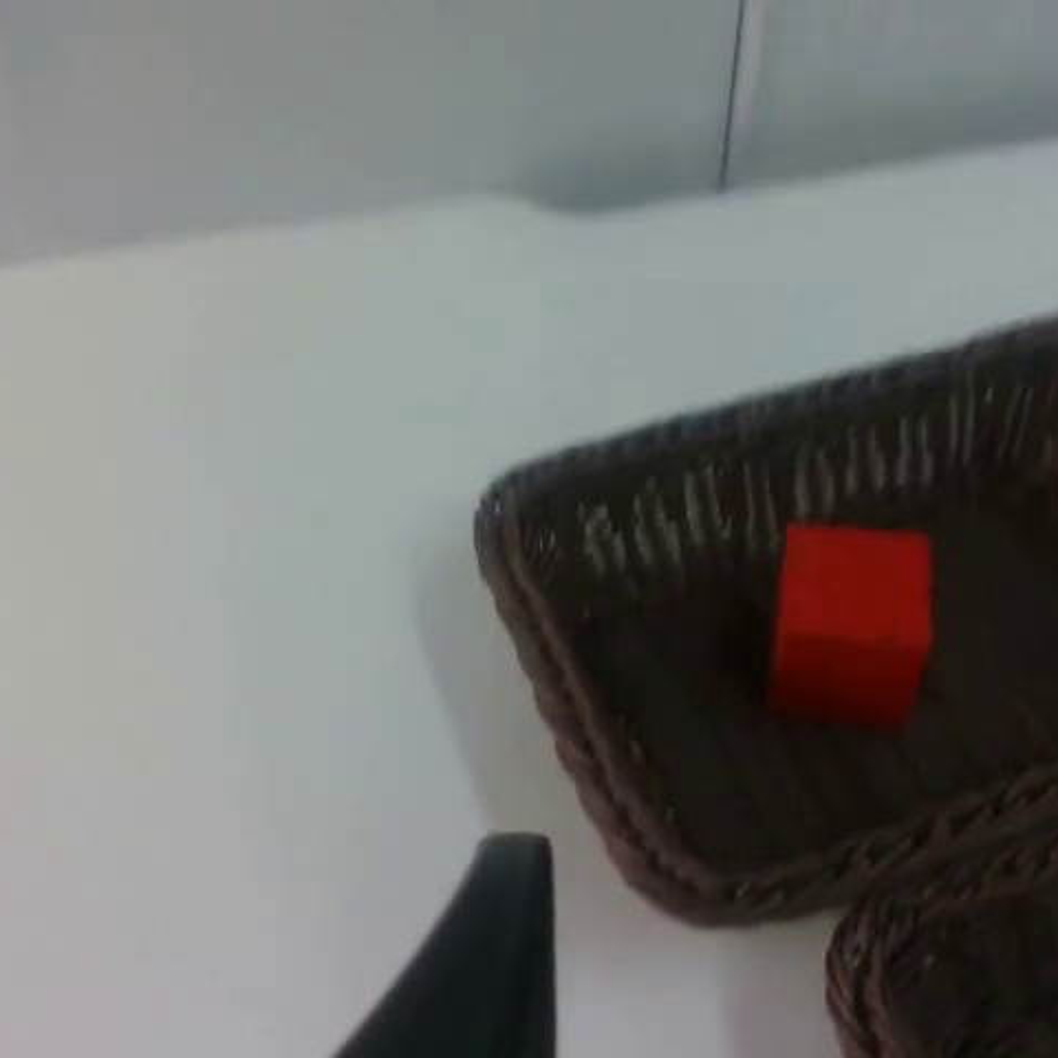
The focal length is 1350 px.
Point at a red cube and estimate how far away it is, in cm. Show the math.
Position in the image: (856, 585)
Edge pixels: (844, 721), (864, 530)
Apparent size = √((864 − 844)² + (721 − 530)²) = 192 px
True size ≈ 6.8 cm
Depth = focal length × true size / apparent size = 1350 × 6.8 / 192 = 47.8 cm
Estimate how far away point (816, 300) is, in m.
0.667
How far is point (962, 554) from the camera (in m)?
0.544
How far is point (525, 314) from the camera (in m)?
0.655
